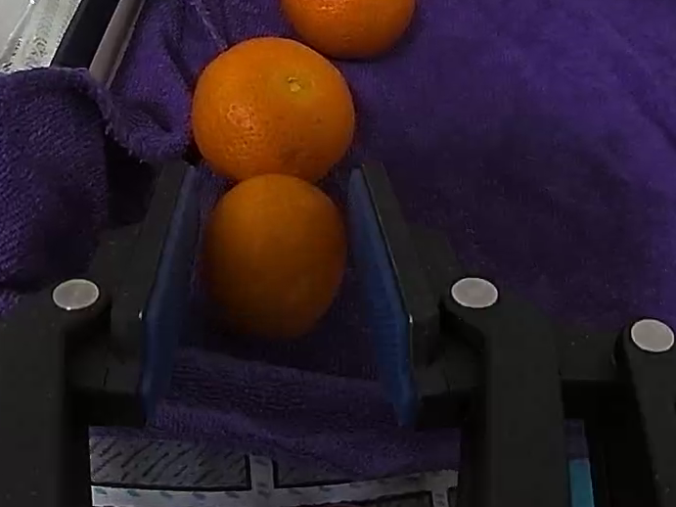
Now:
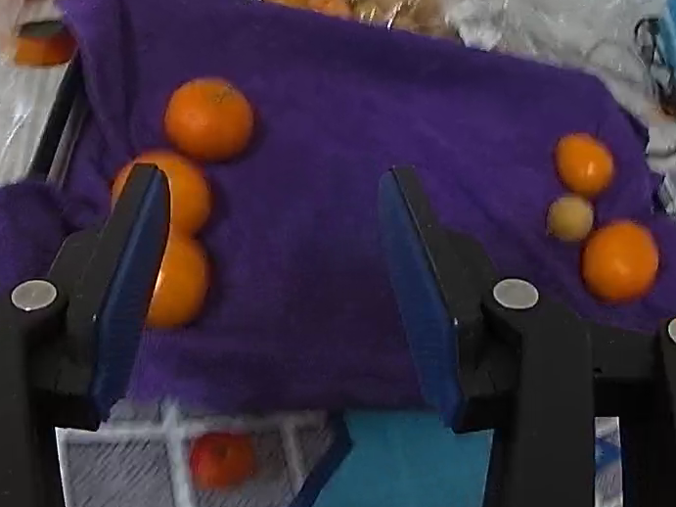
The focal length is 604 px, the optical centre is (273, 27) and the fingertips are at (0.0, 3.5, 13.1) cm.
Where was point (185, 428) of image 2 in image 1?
[282, 496]
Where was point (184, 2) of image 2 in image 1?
out of view
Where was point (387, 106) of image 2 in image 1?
[571, 4]
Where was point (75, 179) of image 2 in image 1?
[135, 70]
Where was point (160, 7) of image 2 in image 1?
out of view
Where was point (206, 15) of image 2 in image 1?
out of view
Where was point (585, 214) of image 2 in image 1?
out of view
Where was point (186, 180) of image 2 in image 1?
[318, 82]
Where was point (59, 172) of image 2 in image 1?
[110, 58]
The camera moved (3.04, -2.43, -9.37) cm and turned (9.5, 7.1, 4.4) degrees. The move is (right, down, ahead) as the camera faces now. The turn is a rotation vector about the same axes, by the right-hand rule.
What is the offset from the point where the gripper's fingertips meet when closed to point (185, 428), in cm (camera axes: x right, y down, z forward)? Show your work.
Match in image 1: (282, 496)
Lens distortion: large, but it mostly cancels out here
Without the rotation = (282, 496) rotated by (-9.5, -7.1, -4.4) degrees = (249, 684)
Parallax in y = 684 - 428 = 256 px
Pixels from centre = 684 - 27 = 657 px
Depth = (focal length * move down - pixels from centre * move ahead) / parallax = (604 * (-2.43) - 657 * (-9.37)) / 256 = (-1467.72 - (-6156.09)) / 256 = 4688.37 / 256 = 18.3 cm
Right of the camera: about -3.2 cm
Down from the camera: about 14.6 cm
Offset = (right, down, depth) - fingertips = (-3.2, 14.6, 18.3) - (0.0, 3.5, 13.1) = (-3.2, 11.1, 5.2) cm
Would the fingertips close on that exact spot? no
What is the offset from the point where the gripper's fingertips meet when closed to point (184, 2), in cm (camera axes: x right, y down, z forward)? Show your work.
Match in image 1: out of view, so can't triangulate
Depth by eye: about 33.0 cm
Right of the camera = (x - centre x) * depth / focal length = (184 - 273) * 33.0 / 604 = -4.9 cm
Down from the camera = (y - centre y) * depth / focal length = (2 - 27) * 33.0 / 604 = -1.4 cm
Offset = (right, down, depth) - fingertips = (-4.9, -1.4, 33.0) - (0.0, 3.5, 13.1) = (-4.9, -4.9, 19.9) cm
Would the fingertips close on that exact spot? no
